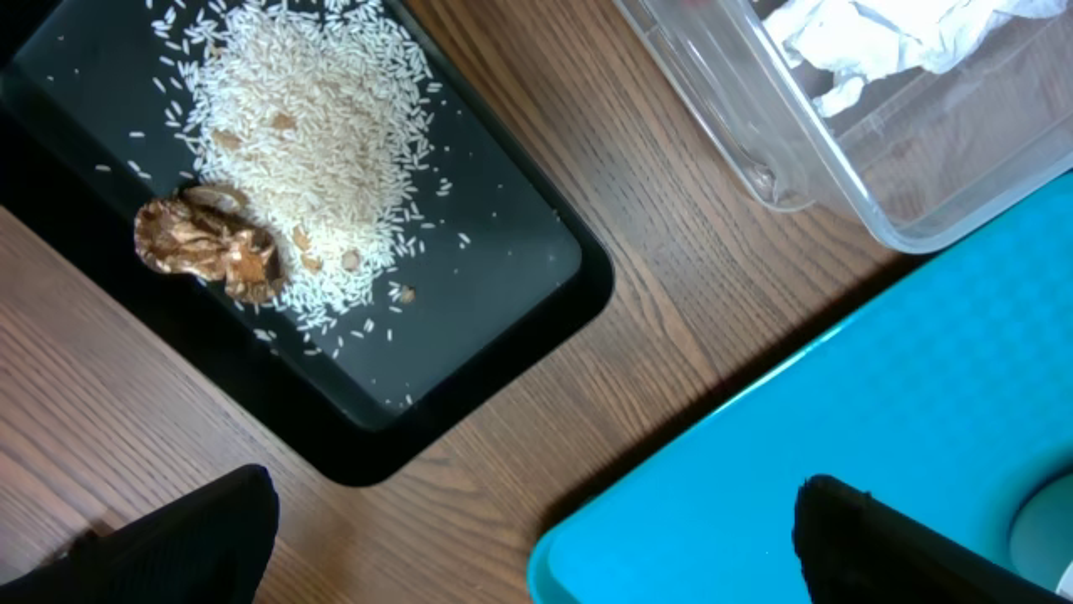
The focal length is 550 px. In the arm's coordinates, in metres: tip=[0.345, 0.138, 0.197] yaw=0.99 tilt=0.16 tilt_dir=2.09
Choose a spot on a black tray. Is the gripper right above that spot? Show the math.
Black tray: at (512, 292)
Where the gripper would land: (510, 249)
Gap right in the image ≈ 0.000 m
Gap up in the image ≈ -0.024 m
Image right, in the arm's axes = (cos(yaw), sin(yaw)) = (cos(0.99), sin(0.99)) = (0.549, 0.836)
Image up, in the arm's axes = (-sin(yaw), cos(yaw)) = (-0.836, 0.549)
Move = gap right × image right + gap up × image up = 0.000 × (0.549, 0.836) + (-0.024) × (-0.836, 0.549) = (0.020, -0.013) m
New position = tip + move = (0.345, 0.138) + (0.020, -0.013) = (0.365, 0.125) m
Distance to move = √(0.020² + (-0.013)²) = 0.024 m
Lined up (within 0.02 m)? 0.024 ≥ 0.02, so no
